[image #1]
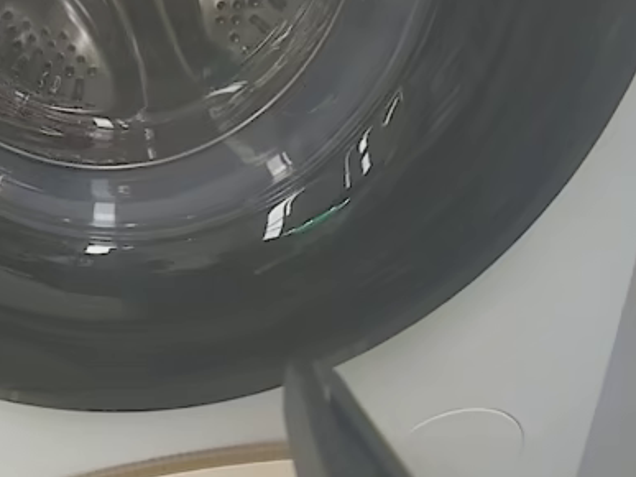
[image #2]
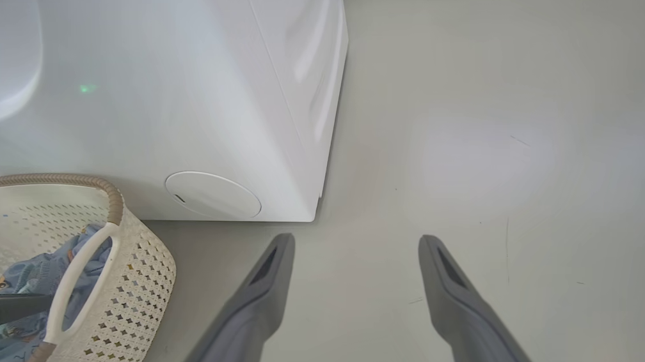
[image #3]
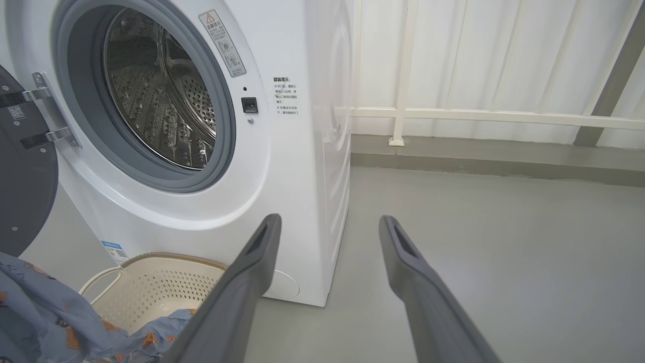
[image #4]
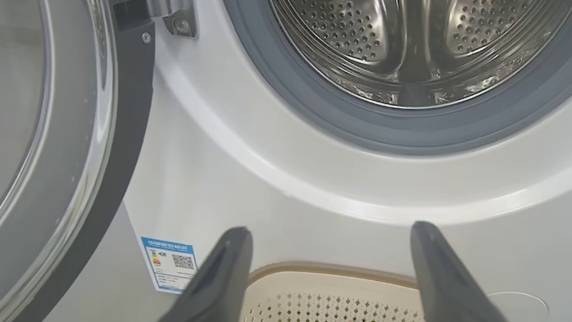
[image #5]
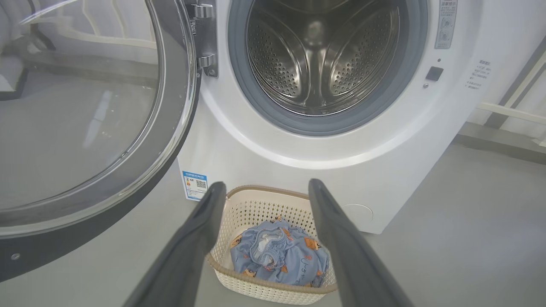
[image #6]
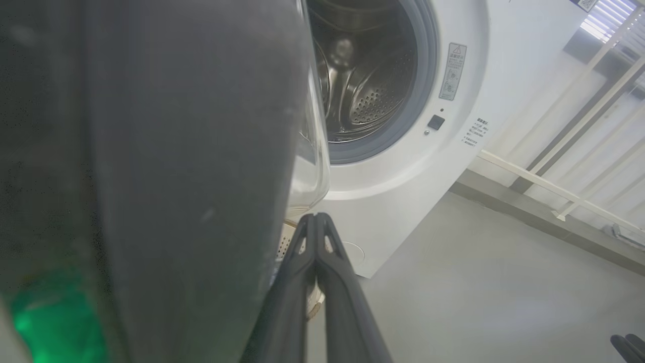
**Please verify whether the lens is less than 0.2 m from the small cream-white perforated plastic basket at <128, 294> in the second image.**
no

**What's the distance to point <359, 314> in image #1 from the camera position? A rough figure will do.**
0.45 m

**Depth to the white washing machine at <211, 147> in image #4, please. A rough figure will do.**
0.40 m

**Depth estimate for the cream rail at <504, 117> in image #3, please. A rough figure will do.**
1.00 m

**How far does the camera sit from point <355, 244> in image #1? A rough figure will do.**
0.43 m

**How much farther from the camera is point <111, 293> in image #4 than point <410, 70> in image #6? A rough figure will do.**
0.20 m

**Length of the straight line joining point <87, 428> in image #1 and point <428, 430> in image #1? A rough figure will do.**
0.23 m

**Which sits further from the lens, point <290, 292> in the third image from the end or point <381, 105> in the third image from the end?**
point <290, 292> in the third image from the end

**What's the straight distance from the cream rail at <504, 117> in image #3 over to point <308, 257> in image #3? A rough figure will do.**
1.03 m

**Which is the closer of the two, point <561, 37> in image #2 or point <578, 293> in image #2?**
point <578, 293> in image #2

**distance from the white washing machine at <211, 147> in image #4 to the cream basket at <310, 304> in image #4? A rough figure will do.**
0.23 m

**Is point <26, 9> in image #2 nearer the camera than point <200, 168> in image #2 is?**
yes

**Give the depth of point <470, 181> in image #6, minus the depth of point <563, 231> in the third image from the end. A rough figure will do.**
0.97 m

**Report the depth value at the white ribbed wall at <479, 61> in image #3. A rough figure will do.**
0.97 m

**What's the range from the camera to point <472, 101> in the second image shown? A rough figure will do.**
0.48 m

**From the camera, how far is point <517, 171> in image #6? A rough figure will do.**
1.31 m

